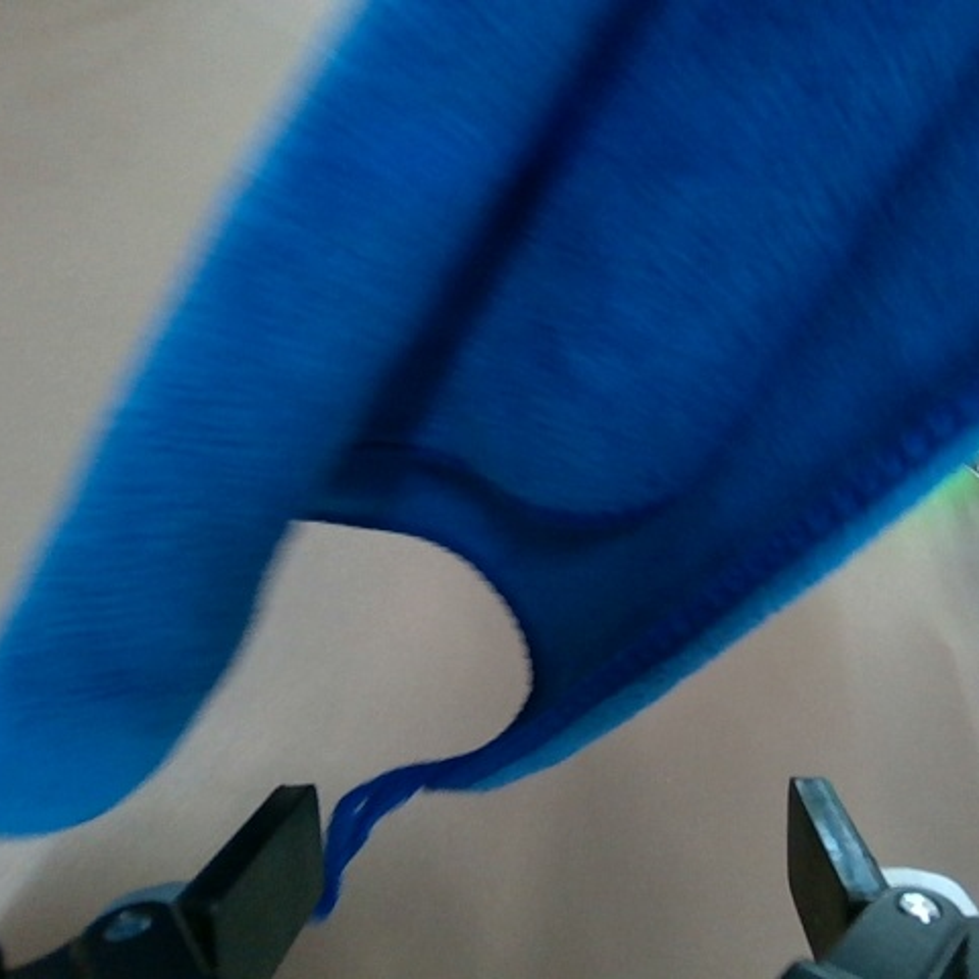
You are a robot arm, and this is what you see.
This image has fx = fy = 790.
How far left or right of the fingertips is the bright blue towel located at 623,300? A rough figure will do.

13 mm right

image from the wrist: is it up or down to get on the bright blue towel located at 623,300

up

